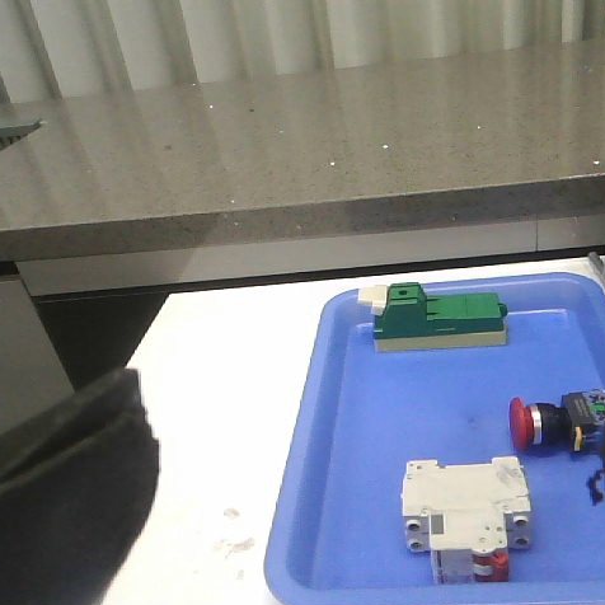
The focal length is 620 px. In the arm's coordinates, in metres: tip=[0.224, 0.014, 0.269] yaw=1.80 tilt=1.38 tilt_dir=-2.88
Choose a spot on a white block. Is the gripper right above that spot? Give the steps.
White block: pixel (469, 515)
Where the gripper would land: below the image
Gap right in the image ≈ 0.024 m
Gap up in the image ≈ 0.157 m
Image right, in the arm's axes = (cos(yaw), sin(yaw)) = (cos(1.80), sin(1.80)) = (-0.227, 0.974)
Image up, in the arm's axes = (-sin(yaw), cos(yaw)) = (-0.974, -0.227)
Move = gap right × image right + gap up × image up = 0.024 × (-0.227, 0.974) + 0.157 × (-0.974, -0.227) = (-0.158, -0.012) m
Goal = tip + move = (0.224, 0.014) + (-0.158, -0.012) = (0.066, 0.002) m
Distance to move = √((-0.158)² + (-0.012)²) = 0.158 m
Lined up (within 0.02 m)? 0.158 ≥ 0.02, so no
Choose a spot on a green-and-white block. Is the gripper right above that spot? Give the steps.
Green-and-white block: pixel (437, 319)
Where the gripper would land: below the image
Gap right in the image ≈ 0.021 m
Gap up in the image ≈ 0.363 m
Image right, in the arm's axes = (cos(yaw), sin(yaw)) = (cos(1.80), sin(1.80)) = (-0.227, 0.974)
Image up, in the arm's axes = (-sin(yaw), cos(yaw)) = (-0.974, -0.227)
Move = gap right × image right + gap up × image up = 0.021 × (-0.227, 0.974) + 0.363 × (-0.974, -0.227) = (-0.358, -0.062) m
Goal = tip + move = (0.224, 0.014) + (-0.358, -0.062) = (-0.134, -0.048) m
Distance to move = √((-0.358)² + (-0.062)²) = 0.363 m
Lined up (within 0.02 m)? 0.363 ≥ 0.02, so no
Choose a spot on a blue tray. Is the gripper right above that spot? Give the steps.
Blue tray: pixel (350, 383)
Where the gripper would land: below the image
Gap right in the image ≈ -0.059 m
Gap up in the image ≈ 0.326 m
Image right, in the arm's axes = (cos(yaw), sin(yaw)) = (cos(1.80), sin(1.80)) = (-0.227, 0.974)
Image up, in the arm's axes = (-sin(yaw), cos(yaw)) = (-0.974, -0.227)
Move = gap right × image right + gap up × image up = -0.059 × (-0.227, 0.974) + 0.326 × (-0.974, -0.227) = (-0.304, -0.131) m
Goal = tip + move = (0.224, 0.014) + (-0.304, -0.131) = (-0.080, -0.117) m
Distance to move = √((-0.304)² + (-0.131)²) = 0.331 m
Lined up (within 0.02 m)? 0.331 ≥ 0.02, so no
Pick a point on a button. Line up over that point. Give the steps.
Button: pixel (554, 421)
Where the gripper would land: below the image
Gap right in the image ≈ 0.091 m
Gap up in the image ≈ 0.233 m
Image right, in the arm's axes = (cos(yaw), sin(yaw)) = (cos(1.80), sin(1.80)) = (-0.227, 0.974)
Image up, in the arm's axes = (-sin(yaw), cos(yaw)) = (-0.974, -0.227)
Move = gap right × image right + gap up × image up = 0.091 × (-0.227, 0.974) + 0.233 × (-0.974, -0.227) = (-0.248, 0.036) m
Goal = tip + move = (0.224, 0.014) + (-0.248, 0.036) = (-0.024, 0.050) m
Distance to move = √((-0.248)² + 0.036²) = 0.251 m
Lined up before moving (within 0.02 m)? 0.251 ≥ 0.02, so no
